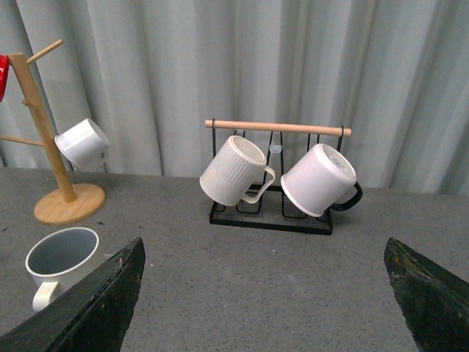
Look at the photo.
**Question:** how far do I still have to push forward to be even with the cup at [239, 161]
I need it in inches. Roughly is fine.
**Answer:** 13 in.

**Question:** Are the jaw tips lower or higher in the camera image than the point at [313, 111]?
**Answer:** Lower.

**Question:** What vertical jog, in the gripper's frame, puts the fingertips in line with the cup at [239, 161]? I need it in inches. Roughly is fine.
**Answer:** Down: 5 in.

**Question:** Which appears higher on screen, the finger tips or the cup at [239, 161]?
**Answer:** The cup at [239, 161].

